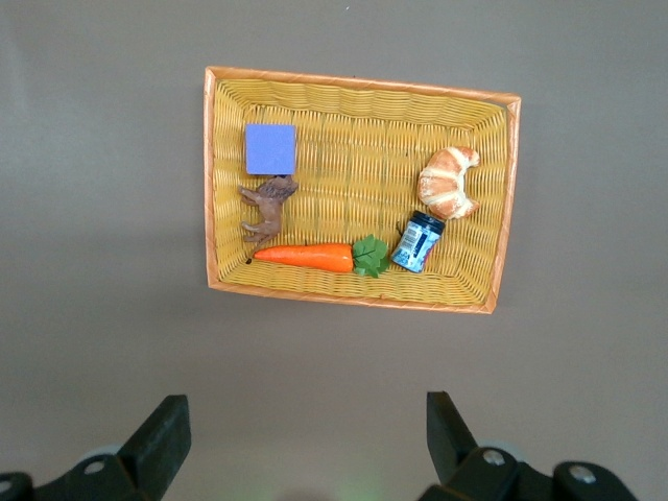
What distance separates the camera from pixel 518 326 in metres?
0.611

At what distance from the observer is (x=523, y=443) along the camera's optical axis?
0.644m

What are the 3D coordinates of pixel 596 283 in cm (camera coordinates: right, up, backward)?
(38.8, -4.7, -59.8)

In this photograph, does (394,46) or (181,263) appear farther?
(181,263)

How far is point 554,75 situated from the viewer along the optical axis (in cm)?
54.7

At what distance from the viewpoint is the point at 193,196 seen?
22.68 inches

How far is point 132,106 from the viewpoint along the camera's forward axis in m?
0.557

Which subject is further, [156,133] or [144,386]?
[144,386]

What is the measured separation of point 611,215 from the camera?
58.0 cm

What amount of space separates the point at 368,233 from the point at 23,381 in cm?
58.0

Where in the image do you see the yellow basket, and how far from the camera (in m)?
[355, 110], 0.541 m

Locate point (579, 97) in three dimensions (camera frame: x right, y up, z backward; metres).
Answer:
(0.335, 0.213, -0.552)

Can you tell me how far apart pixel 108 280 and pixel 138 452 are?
55.9cm

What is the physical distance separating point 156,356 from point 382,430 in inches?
14.55

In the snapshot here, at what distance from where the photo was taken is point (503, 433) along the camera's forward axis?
0.641 m

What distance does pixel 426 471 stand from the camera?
2.126 feet

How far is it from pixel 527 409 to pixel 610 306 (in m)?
0.203
